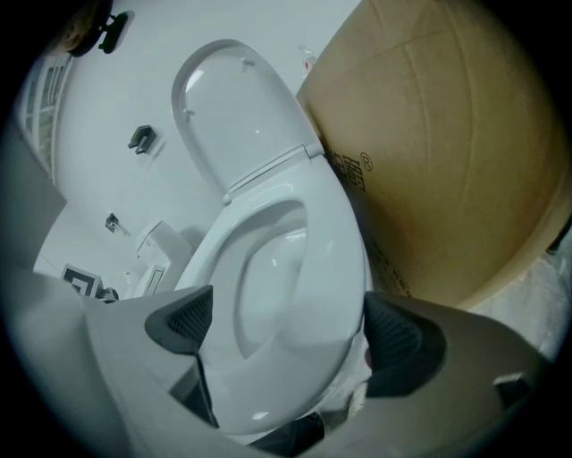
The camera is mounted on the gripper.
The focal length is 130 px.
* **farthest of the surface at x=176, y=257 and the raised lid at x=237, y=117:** the surface at x=176, y=257
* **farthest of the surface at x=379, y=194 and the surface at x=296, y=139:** the surface at x=296, y=139
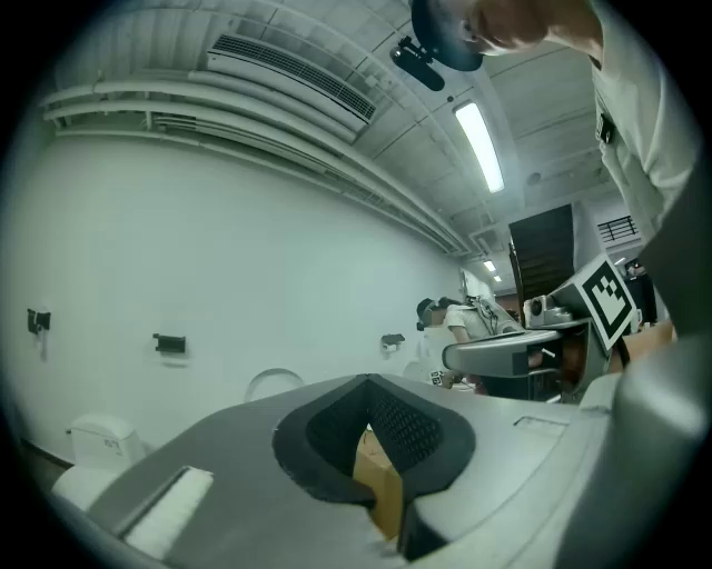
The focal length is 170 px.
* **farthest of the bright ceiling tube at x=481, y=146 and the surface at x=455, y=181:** the surface at x=455, y=181
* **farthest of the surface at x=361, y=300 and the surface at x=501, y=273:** the surface at x=501, y=273
